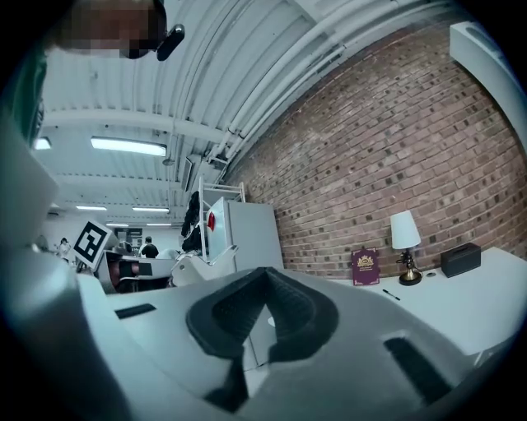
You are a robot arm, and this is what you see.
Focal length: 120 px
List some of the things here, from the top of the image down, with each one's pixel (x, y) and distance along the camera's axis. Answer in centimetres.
- white metal rack: [209, 193]; 155.5 cm
- white cabinet: [251, 227]; 102.9 cm
- maroon book: [365, 267]; 57.6 cm
- white chair: [188, 270]; 16.1 cm

